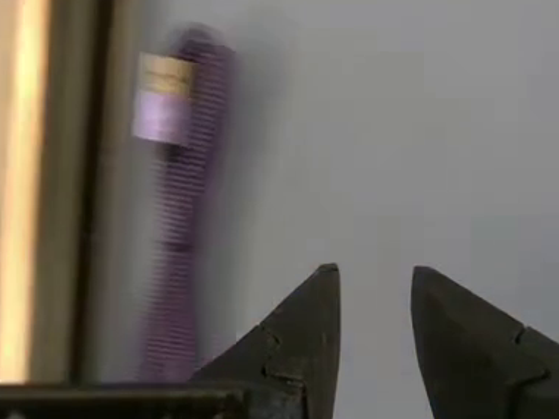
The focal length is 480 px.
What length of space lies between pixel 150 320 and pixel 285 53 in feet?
0.400

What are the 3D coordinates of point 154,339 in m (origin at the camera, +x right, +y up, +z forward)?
(-0.051, -0.054, 0.204)

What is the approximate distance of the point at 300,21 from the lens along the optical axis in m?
0.179

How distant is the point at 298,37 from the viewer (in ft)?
0.589

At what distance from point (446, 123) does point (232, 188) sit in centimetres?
8.6

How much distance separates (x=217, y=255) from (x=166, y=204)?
2.9cm

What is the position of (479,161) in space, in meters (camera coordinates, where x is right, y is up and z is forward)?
(0.072, 0.017, 0.164)

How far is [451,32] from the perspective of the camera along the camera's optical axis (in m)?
0.163

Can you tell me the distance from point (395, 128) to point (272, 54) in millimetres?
55

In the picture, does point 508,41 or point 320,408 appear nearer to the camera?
point 320,408

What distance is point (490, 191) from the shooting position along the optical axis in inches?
6.44

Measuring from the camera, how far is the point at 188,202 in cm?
18.8

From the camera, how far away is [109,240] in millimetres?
198

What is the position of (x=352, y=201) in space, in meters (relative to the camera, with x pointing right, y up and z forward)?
(0.028, 0.003, 0.179)

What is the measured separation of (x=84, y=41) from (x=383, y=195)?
0.139 m

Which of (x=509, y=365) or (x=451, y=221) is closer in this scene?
(x=509, y=365)

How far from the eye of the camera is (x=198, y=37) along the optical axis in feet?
0.618

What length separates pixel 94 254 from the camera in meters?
0.202

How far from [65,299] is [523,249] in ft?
0.608

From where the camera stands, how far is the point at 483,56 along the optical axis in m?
0.161

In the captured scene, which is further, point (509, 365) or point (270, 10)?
point (270, 10)
